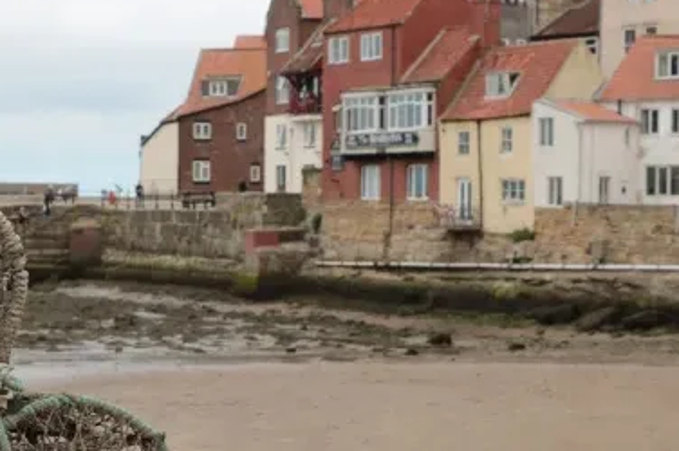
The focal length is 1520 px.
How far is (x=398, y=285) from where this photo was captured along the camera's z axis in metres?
42.8

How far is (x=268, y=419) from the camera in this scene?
19599 millimetres

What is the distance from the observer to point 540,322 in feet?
123

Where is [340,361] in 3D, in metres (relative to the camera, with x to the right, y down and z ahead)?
(0.02, 2.64, 29.48)

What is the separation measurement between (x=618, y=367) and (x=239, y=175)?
36.2 m

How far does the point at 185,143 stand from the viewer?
6405 centimetres

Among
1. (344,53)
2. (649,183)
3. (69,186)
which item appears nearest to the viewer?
(649,183)

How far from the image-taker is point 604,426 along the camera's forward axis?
1915 cm

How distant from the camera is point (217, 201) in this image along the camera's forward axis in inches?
2203

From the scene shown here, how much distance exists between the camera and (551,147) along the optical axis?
144ft

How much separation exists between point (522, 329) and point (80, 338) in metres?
10.6

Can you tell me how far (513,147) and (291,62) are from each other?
15071 millimetres

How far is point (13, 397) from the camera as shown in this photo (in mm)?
4715

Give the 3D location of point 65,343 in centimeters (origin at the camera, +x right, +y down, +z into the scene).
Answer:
(-598, 259, 3310)

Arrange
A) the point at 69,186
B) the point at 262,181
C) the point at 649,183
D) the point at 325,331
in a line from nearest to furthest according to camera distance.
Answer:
1. the point at 325,331
2. the point at 649,183
3. the point at 262,181
4. the point at 69,186

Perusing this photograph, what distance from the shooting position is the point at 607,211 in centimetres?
4160

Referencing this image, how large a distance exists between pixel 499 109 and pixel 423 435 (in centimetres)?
2879

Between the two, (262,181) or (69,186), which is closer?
(262,181)

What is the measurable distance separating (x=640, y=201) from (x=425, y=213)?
22.5 feet

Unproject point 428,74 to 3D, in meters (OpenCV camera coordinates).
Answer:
(2.84, -4.80, 48.75)

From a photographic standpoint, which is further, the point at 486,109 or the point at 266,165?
the point at 266,165

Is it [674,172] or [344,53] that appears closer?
[674,172]

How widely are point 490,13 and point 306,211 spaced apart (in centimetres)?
926
